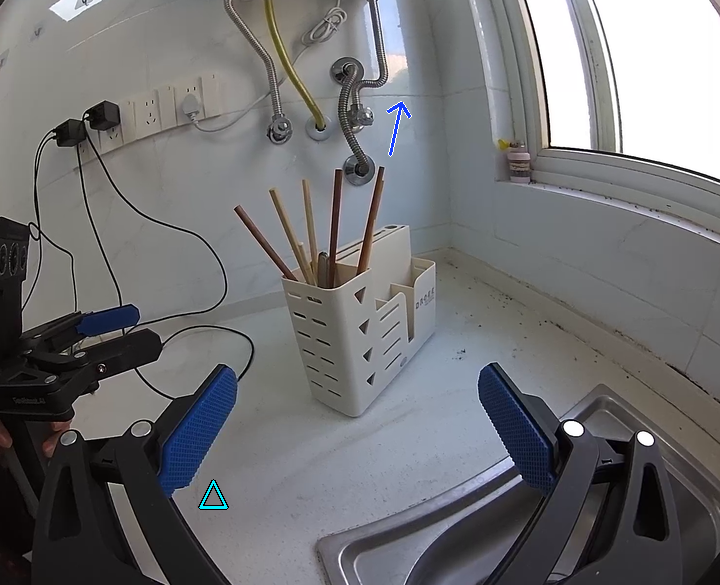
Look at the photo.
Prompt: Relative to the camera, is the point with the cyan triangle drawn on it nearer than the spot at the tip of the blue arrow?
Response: yes

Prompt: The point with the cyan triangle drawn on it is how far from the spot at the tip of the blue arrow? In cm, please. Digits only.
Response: 72.6

